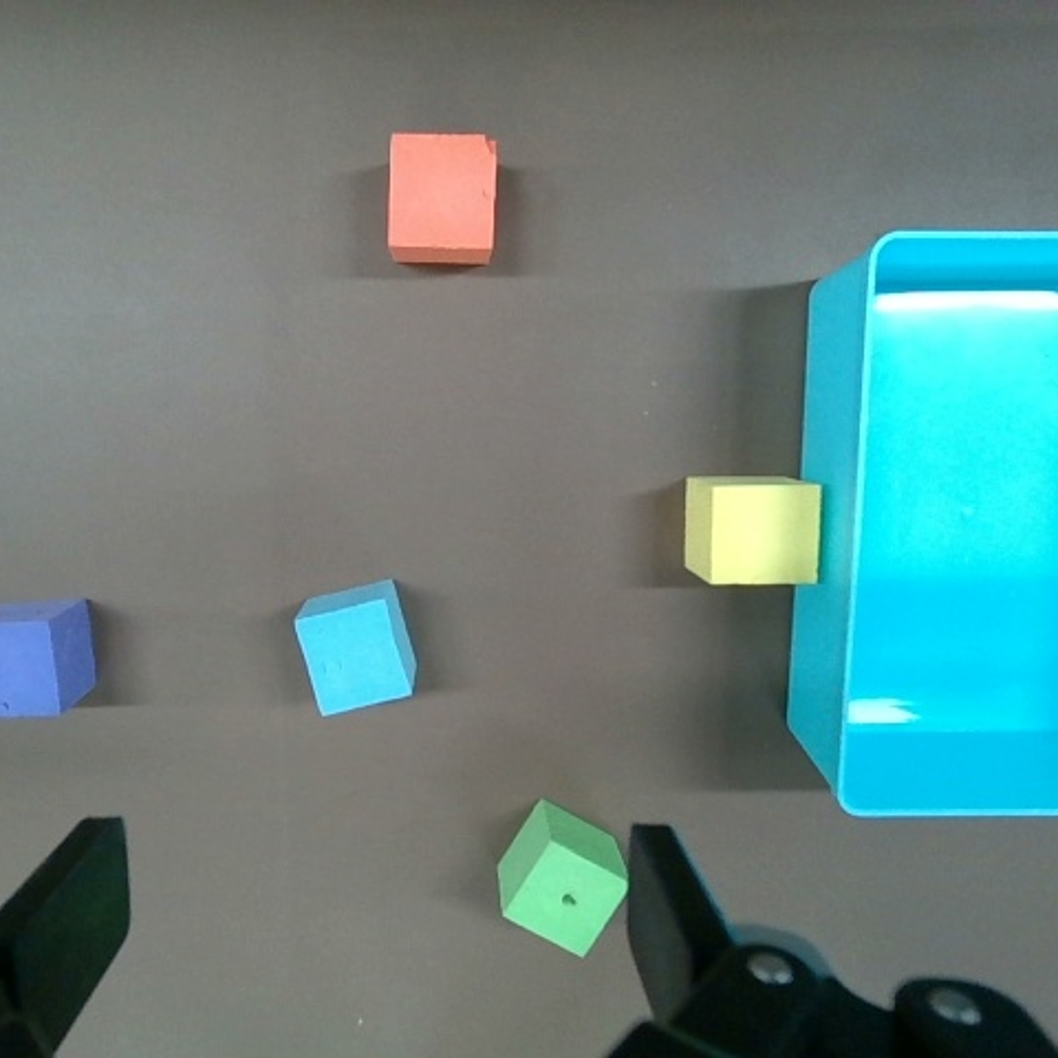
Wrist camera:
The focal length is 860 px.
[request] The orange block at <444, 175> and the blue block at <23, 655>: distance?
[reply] about 14.8 inches
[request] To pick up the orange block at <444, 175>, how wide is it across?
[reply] about 2.3 inches
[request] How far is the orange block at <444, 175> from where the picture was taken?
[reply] about 18.6 inches
